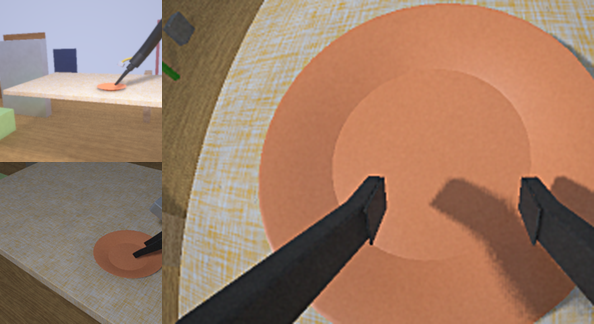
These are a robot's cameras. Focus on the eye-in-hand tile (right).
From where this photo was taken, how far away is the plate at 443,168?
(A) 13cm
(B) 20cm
(A) 13cm
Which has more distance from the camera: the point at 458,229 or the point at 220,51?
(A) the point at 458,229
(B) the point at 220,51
(B) the point at 220,51
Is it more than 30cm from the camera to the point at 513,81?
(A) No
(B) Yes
(A) No
